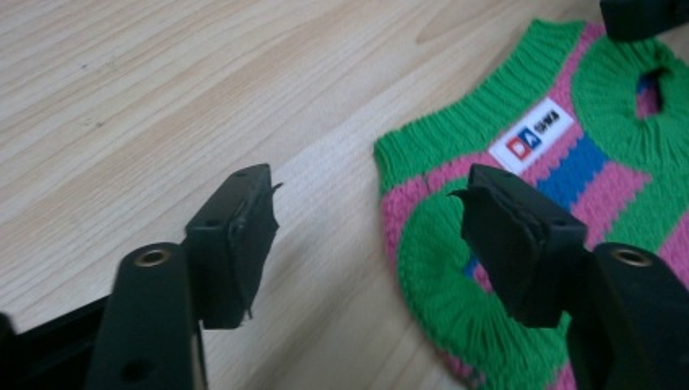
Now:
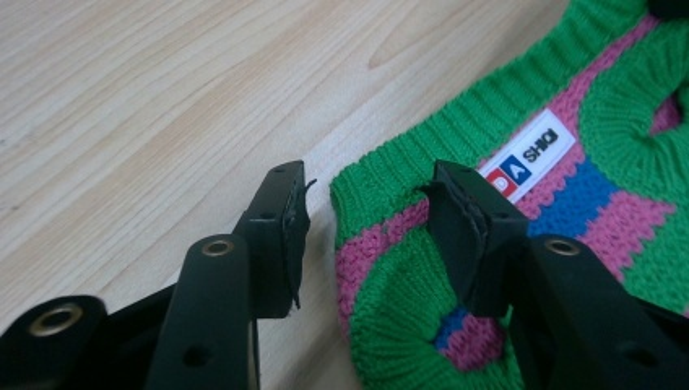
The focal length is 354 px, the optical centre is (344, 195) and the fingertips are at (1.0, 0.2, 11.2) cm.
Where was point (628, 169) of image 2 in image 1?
[618, 144]
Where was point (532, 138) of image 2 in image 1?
[539, 116]
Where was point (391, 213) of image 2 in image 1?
[430, 168]
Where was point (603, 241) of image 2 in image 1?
[597, 199]
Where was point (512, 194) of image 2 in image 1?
[528, 157]
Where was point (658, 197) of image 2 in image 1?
[639, 168]
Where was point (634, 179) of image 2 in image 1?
[622, 152]
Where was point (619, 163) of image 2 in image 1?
[612, 138]
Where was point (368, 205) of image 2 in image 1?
[411, 162]
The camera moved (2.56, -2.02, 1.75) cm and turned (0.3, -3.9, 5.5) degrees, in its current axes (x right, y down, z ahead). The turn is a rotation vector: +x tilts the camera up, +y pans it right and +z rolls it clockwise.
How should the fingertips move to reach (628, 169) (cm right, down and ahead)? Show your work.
Match in image 1: (618, 144)
Lens distortion: small
With the camera's turn undone = (618, 144) rotated by (-0.3, 3.9, -5.5) degrees = (652, 114)
Parallax in y = 114 - 169 = -55 px
Pixels from centre = 114 - 195 = -81 px
Depth = (focal length * move down - pixels from centre * move ahead) / parallax = (354 * (-2.02) - (-81) * 1.75) / (-55) = (-715.08 - (-141.75)) / (-55) = -573.33 / (-55) = 10.4 cm
Right of the camera = (x - centre x) * depth / focal length = (628 - 344) * 10.4 / 354 = 8.3 cm
Down from the camera = (y - centre y) * depth / focal length = (169 - 195) * 10.4 / 354 = -0.8 cm
From the fingertips = (right, down, depth) - fingertips = (8.3, -0.8, 10.4) - (1.0, 0.2, 11.2) = (7.3, -1.0, -0.8) cm
Would closing now pinch that exact spot? no
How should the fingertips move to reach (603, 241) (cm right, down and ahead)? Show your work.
Match in image 1: (597, 199)
Lens distortion: small
With the camera's turn undone = (597, 199) rotated by (-0.3, 3.9, -5.5) degrees = (635, 174)
Parallax in y = 174 - 241 = -67 px
Pixels from centre = 174 - 195 = -21 px
Depth = (focal length * move down - pixels from centre * move ahead) / parallax = (354 * (-2.02) - (-21) * 1.75) / (-67) = (-715.08 - (-36.75)) / (-67) = -678.33 / (-67) = 10.1 cm
Right of the camera = (x - centre x) * depth / focal length = (603 - 344) * 10.1 / 354 = 7.4 cm
Down from the camera = (y - centre y) * depth / focal length = (241 - 195) * 10.1 / 354 = 1.3 cm
From the fingertips = (right, down, depth) - fingertips = (7.4, 1.3, 10.1) - (1.0, 0.2, 11.2) = (6.4, 1.1, -1.1) cm
Would closing now pinch that exact spot? no
